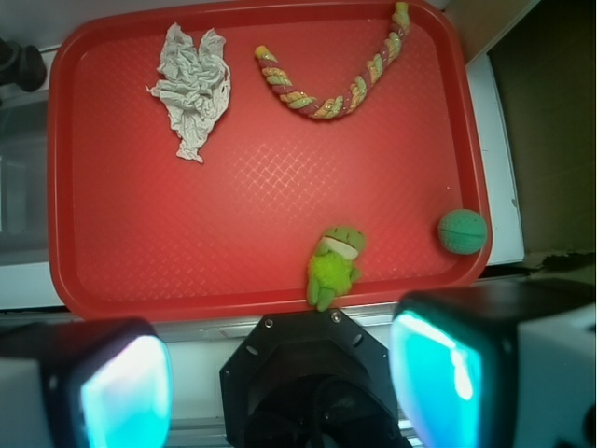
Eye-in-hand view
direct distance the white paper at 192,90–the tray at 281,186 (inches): 5.0
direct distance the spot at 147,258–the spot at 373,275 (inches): 8.3
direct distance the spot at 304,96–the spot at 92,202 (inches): 8.9
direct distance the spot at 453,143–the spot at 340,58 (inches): 5.5
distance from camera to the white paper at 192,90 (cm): 29.2
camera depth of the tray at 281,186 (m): 0.291
